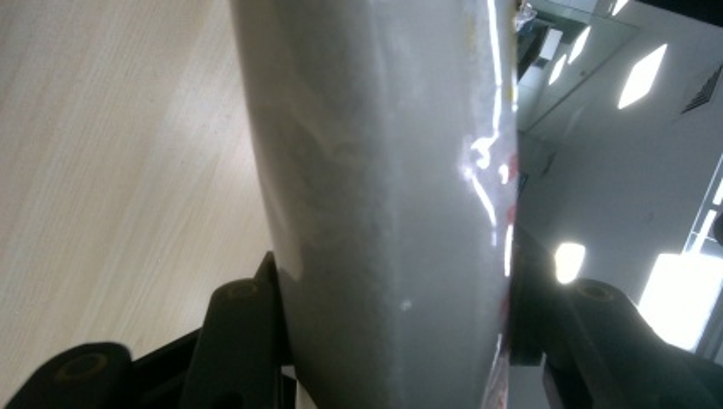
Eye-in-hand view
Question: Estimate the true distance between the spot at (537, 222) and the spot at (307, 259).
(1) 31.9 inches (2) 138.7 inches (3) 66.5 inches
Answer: 2

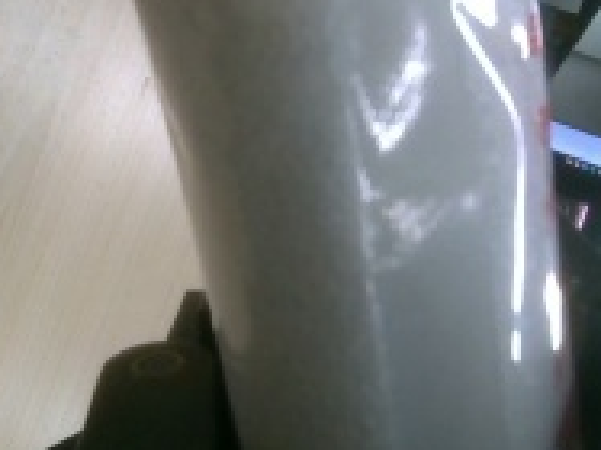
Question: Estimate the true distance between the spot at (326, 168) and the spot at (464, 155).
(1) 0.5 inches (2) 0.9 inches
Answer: 1

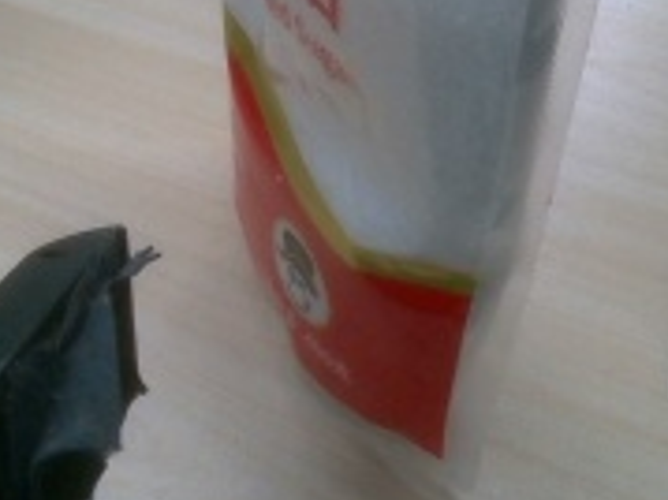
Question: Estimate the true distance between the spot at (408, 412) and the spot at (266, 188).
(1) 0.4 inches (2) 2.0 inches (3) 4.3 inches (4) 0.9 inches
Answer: 2

